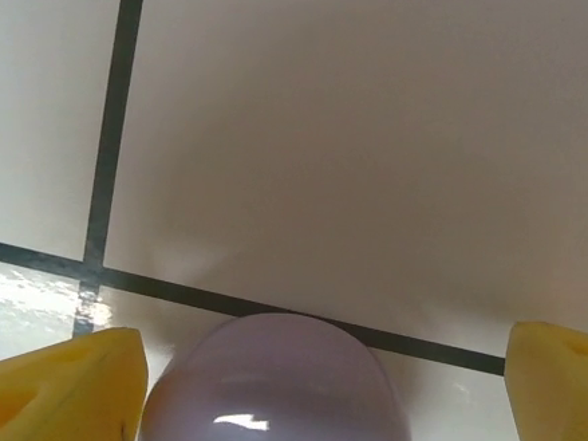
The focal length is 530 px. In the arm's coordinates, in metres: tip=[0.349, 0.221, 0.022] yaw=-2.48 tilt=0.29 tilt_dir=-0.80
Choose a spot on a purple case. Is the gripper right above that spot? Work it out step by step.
Purple case: pixel (275, 401)
Going straight down, the gripper lands at: (324, 353)
Gap right in the image ≈ -0.009 m
Gap up in the image ≈ -0.005 m
Image right, in the arm's axes = (cos(yaw), sin(yaw)) = (cos(-2.48), sin(-2.48)) = (-0.789, -0.614)
Image up, in the arm's axes = (-sin(yaw), cos(yaw)) = (0.614, -0.789)
Move = gap right * image right + gap up * image up = -0.009 * (-0.789, -0.614) + (-0.005) * (0.614, -0.789) = (0.004, 0.009) m
Target = tip + move = (0.349, 0.221) + (0.004, 0.009) = (0.353, 0.230) m
Length of the move = sqrt(0.004^2 + 0.009^2) = 0.010 m
Lined up (within 0.02 m)? 0.010 < 0.02, so yes
